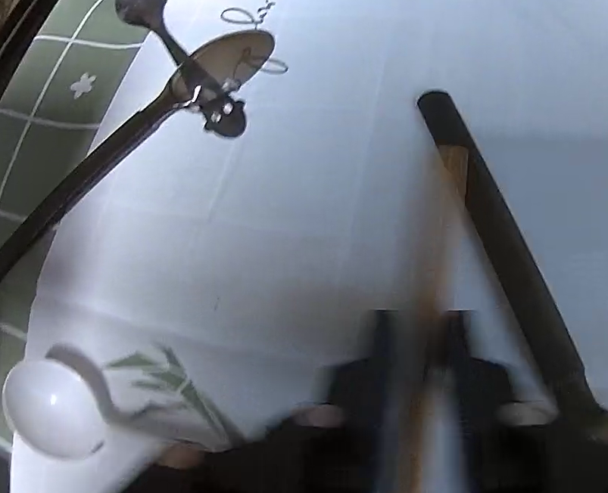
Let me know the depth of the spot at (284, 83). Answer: 17 centimetres.
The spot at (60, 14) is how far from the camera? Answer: 22 centimetres.
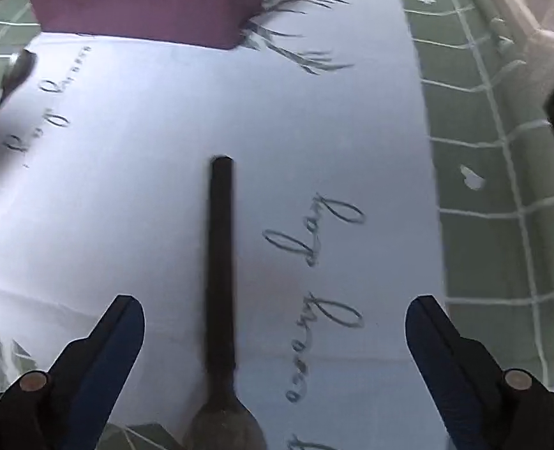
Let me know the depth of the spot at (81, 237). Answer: 17 centimetres.
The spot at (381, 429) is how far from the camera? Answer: 14 centimetres.
